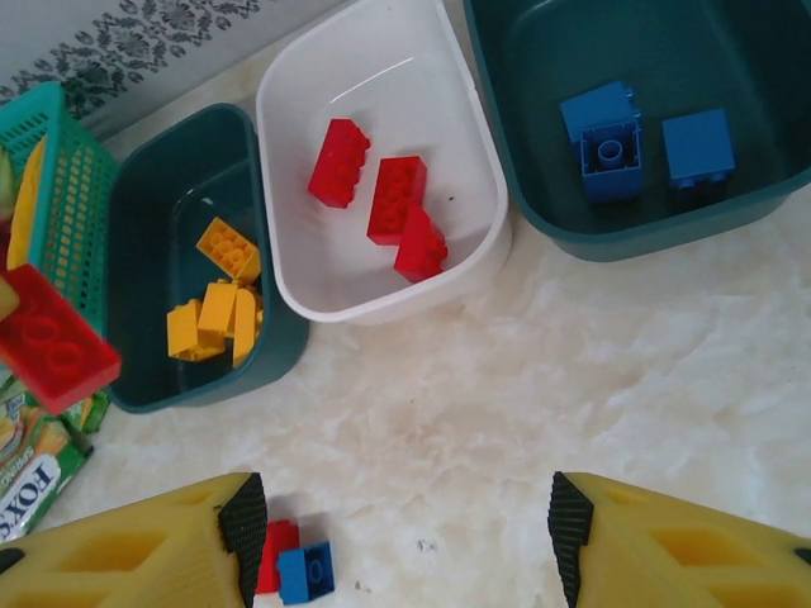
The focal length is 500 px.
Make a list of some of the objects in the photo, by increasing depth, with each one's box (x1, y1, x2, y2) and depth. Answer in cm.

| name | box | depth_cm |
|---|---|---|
| red toy brick | [0, 265, 122, 415] | 21.5 |
| blue toy brick | [663, 109, 736, 190] | 27.7 |
| blue toy brick | [580, 120, 644, 204] | 29.8 |
| dark green plastic bin | [465, 0, 811, 261] | 30.0 |
| blue toy brick | [560, 81, 641, 151] | 30.5 |
| blue toy brick | [276, 542, 335, 605] | 31.7 |
| red toy brick | [394, 206, 449, 284] | 33.4 |
| red toy brick | [256, 519, 300, 594] | 34.0 |
| red toy brick | [367, 156, 427, 246] | 37.1 |
| yellow toy brick | [233, 289, 262, 367] | 38.2 |
| red toy brick | [308, 118, 370, 208] | 38.8 |
| yellow toy brick | [198, 280, 238, 338] | 39.3 |
| yellow toy brick | [167, 299, 226, 362] | 40.1 |
| yellow toy brick | [196, 218, 261, 285] | 41.9 |
| white plastic bin | [257, 0, 511, 324] | 42.0 |
| green plastic basket | [0, 82, 118, 332] | 43.9 |
| green candy packet | [0, 377, 91, 543] | 45.2 |
| dark green plastic bin | [106, 104, 309, 413] | 47.0 |

